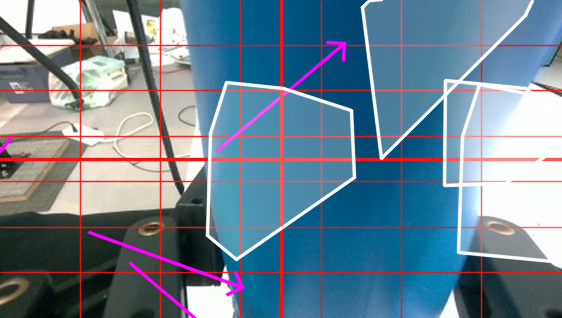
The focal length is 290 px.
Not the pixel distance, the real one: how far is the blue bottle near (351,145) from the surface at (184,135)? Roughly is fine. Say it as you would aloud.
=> one hundred sixty centimetres
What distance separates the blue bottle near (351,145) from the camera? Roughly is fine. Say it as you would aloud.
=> four centimetres
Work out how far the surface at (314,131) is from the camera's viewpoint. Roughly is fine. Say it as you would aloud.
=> four centimetres
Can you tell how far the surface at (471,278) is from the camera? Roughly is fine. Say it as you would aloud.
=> seven centimetres
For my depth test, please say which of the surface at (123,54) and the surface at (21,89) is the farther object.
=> the surface at (123,54)
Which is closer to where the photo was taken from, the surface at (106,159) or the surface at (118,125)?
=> the surface at (106,159)
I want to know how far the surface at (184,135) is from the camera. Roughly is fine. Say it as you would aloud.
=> one hundred fifty-five centimetres
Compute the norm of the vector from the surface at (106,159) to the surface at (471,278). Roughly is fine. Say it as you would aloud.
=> one hundred sixty-one centimetres
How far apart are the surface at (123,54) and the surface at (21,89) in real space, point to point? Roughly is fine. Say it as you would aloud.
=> seventy-nine centimetres
